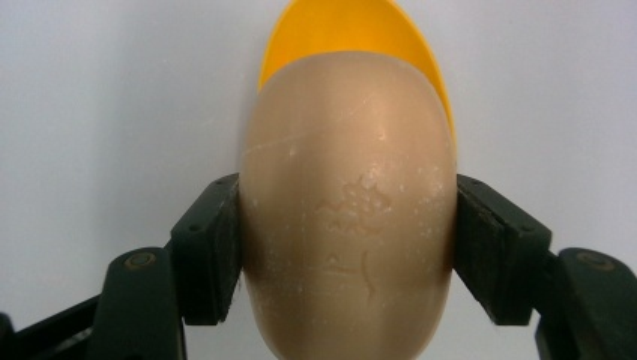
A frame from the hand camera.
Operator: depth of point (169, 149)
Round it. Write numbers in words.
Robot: Seventeen centimetres
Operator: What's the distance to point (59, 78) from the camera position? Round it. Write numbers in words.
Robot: Sixteen centimetres
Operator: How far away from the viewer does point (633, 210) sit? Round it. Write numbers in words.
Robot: Nineteen centimetres
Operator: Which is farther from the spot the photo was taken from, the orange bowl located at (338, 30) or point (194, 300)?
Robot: The orange bowl located at (338, 30)
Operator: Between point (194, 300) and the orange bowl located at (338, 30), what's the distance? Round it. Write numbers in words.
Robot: Fifteen centimetres
